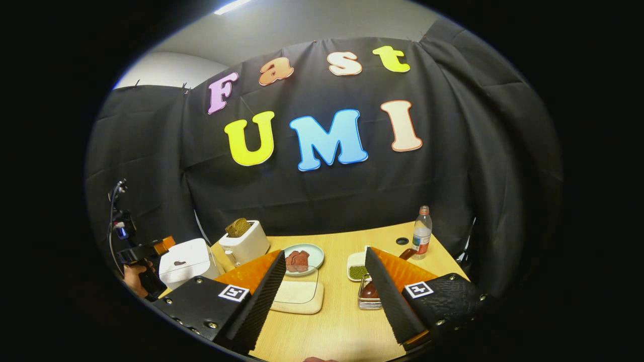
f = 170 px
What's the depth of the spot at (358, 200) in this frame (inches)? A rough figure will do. 33 in
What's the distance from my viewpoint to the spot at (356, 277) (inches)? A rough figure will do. 17 in
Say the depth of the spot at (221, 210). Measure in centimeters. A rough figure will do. 88 cm
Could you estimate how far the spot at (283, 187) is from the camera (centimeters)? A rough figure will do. 85 cm
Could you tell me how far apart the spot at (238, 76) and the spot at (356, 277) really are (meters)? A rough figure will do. 1.35 m
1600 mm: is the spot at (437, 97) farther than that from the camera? No
